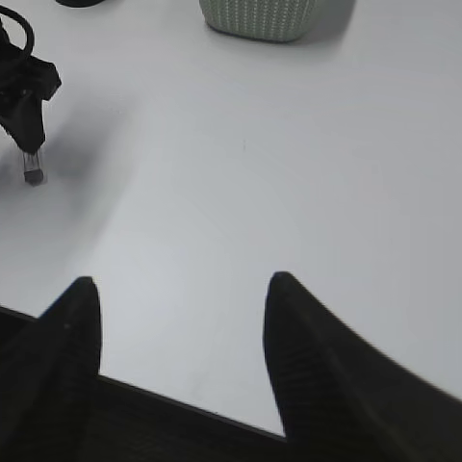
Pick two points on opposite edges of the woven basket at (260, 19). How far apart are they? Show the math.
Real span ≈ 11.5 cm
Edge pixels: (207, 21), (314, 21)
Span in the image = 314 - 207 = 107 px
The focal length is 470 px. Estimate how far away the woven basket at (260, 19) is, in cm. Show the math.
Distance from the camera = focal length * real span / span in the image = 470 * 11.5 / 107 = 50.5 cm
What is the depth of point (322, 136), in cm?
44.5
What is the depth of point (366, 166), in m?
0.42
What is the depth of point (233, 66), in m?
0.51
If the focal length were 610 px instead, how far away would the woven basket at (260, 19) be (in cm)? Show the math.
Distance from the camera = focal length * real span / span in the image = 610 * 11.5 / 107 = 65.6 cm
